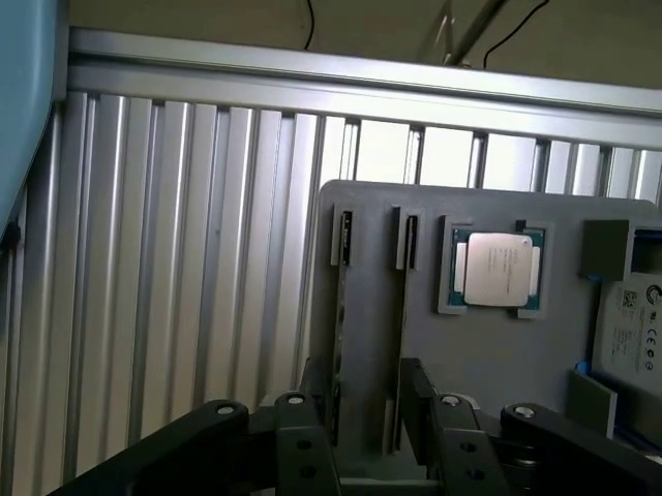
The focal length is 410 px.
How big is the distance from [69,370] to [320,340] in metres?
0.161

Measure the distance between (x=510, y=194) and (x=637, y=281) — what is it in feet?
0.264

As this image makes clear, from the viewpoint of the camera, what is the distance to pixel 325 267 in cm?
25.1

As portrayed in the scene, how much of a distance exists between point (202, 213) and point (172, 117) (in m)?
0.061

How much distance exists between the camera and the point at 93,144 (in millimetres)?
250

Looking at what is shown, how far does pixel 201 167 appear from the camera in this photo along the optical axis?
0.251m

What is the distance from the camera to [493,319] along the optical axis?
0.249m

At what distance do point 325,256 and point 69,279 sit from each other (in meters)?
0.161

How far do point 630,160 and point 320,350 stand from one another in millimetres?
228

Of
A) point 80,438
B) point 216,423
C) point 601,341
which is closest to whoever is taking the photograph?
point 216,423

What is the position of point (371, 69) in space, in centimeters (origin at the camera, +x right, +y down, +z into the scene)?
(2.5, -11.1, 24.6)

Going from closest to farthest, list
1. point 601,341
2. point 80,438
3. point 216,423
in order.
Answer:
point 216,423 → point 601,341 → point 80,438

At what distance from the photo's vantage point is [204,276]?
25.5 cm

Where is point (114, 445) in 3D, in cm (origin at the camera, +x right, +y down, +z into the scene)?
(-13.8, 12.4, 25.8)

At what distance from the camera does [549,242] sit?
0.236 metres

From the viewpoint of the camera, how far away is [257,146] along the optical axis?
0.251 meters

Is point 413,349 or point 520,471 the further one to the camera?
point 413,349

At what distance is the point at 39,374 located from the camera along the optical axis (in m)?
0.256

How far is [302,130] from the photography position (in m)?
0.249

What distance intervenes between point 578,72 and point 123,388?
1263 millimetres

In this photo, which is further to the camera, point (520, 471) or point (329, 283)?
point (329, 283)

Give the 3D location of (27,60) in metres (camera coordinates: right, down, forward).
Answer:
(-0.153, -0.097, 0.203)

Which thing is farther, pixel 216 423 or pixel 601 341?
pixel 601 341
